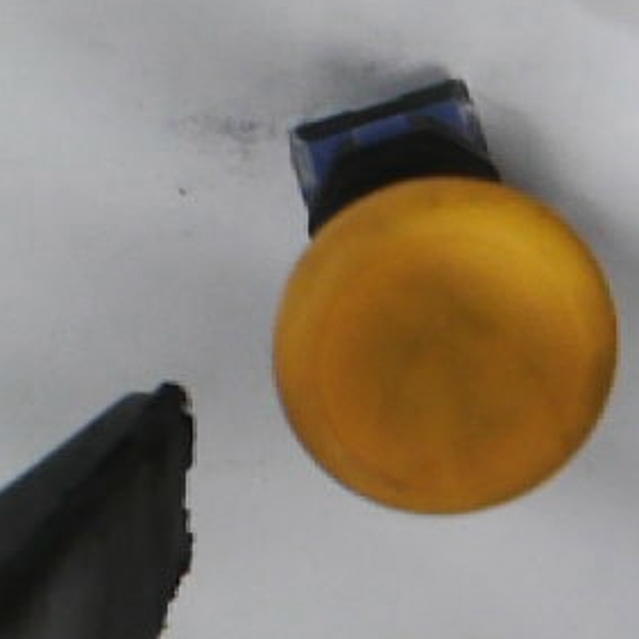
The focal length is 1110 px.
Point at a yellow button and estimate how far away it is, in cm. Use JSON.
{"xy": [447, 316], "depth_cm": 11.9}
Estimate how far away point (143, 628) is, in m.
0.109
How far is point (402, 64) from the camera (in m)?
0.188
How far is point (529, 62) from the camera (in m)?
0.191
